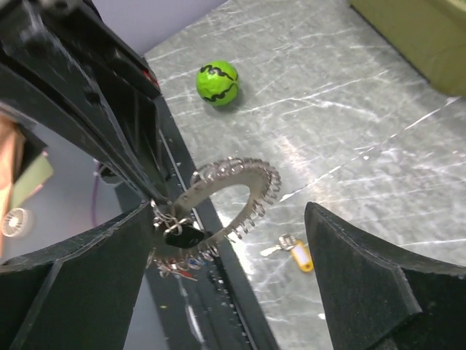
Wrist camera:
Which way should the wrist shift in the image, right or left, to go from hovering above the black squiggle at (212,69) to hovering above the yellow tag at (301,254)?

right

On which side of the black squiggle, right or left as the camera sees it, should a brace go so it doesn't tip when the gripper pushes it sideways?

left

